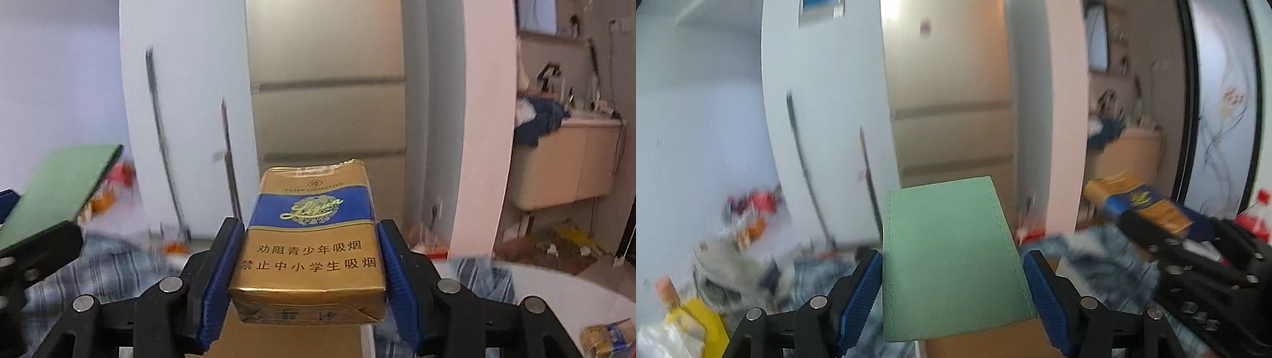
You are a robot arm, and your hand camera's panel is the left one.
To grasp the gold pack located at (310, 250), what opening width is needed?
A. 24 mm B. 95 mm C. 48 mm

C

